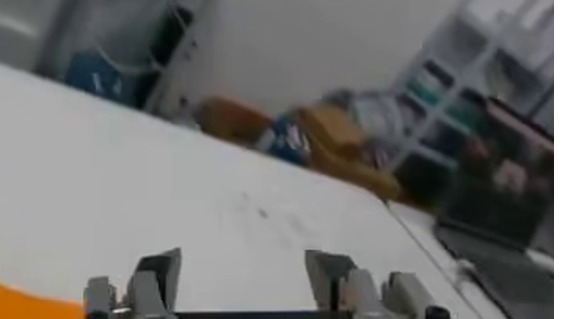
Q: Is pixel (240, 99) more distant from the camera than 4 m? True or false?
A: false
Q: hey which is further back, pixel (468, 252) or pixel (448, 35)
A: pixel (448, 35)
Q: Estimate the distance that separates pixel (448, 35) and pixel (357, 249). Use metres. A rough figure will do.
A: 2.3
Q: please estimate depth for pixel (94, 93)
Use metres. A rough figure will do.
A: 1.7
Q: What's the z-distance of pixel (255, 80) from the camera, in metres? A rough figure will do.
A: 2.4
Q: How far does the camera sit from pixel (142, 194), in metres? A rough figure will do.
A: 0.5
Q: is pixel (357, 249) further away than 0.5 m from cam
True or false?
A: true
